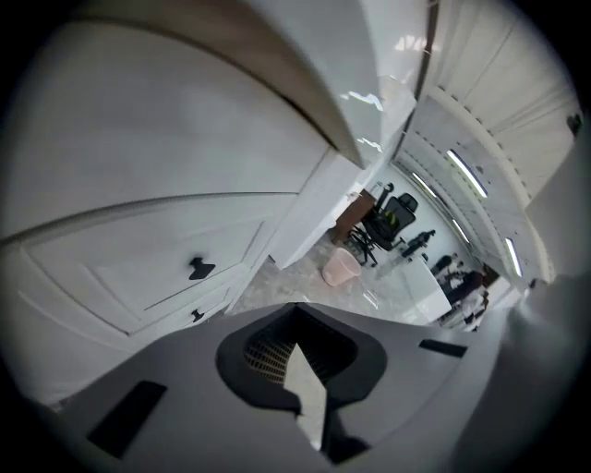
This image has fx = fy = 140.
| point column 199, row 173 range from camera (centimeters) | 9 |
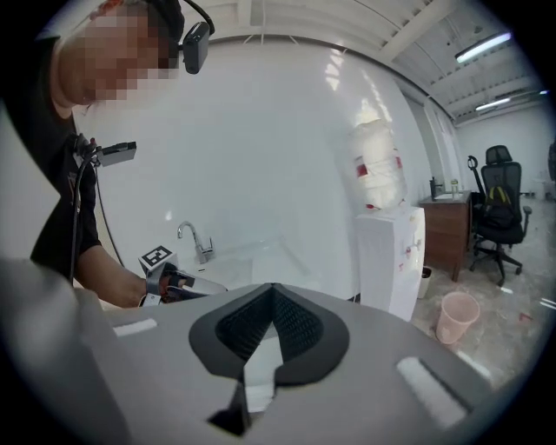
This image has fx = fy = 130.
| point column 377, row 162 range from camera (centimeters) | 52 |
